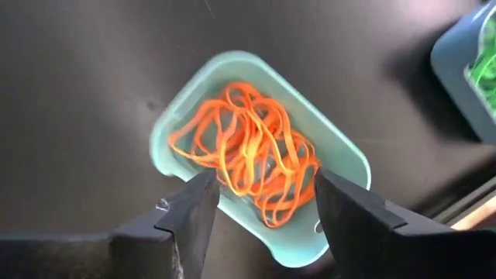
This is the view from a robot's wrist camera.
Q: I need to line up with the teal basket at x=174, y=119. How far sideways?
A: left 6.5 cm
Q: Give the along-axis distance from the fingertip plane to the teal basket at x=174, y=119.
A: about 8.7 cm
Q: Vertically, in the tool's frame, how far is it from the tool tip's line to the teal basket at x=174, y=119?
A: up 0.3 cm
